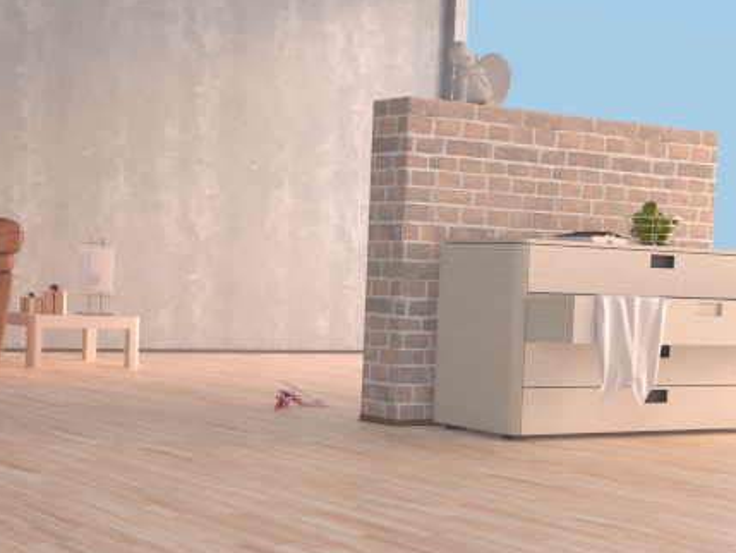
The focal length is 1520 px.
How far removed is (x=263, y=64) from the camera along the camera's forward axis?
28.9 ft

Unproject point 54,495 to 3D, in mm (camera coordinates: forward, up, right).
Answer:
(3150, -458, -657)

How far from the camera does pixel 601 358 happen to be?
4458 mm

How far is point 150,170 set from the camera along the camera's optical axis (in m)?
8.40

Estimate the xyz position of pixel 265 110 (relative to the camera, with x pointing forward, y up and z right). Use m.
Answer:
(8.81, 0.95, -0.59)

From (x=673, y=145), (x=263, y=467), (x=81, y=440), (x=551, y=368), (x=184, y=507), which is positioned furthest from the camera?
(x=673, y=145)

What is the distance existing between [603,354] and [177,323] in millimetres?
4432

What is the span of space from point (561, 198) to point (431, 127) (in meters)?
0.60

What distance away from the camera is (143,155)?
838cm

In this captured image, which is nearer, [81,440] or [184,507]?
[184,507]

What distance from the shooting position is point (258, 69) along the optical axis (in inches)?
346

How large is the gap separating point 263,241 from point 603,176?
12.3ft

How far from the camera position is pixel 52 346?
810 centimetres

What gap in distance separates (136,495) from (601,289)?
202 cm

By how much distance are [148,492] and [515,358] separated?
164 cm

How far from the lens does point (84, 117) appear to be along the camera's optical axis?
8184mm

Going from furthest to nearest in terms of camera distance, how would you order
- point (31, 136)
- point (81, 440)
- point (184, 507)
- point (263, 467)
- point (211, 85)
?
point (211, 85) > point (31, 136) > point (81, 440) > point (263, 467) > point (184, 507)

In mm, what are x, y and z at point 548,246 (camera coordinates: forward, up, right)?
(4635, 89, 545)

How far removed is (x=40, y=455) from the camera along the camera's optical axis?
3779 millimetres

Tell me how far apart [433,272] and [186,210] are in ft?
12.5

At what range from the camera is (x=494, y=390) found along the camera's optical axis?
15.3ft

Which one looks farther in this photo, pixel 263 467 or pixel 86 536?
pixel 263 467

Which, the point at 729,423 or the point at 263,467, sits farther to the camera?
the point at 729,423
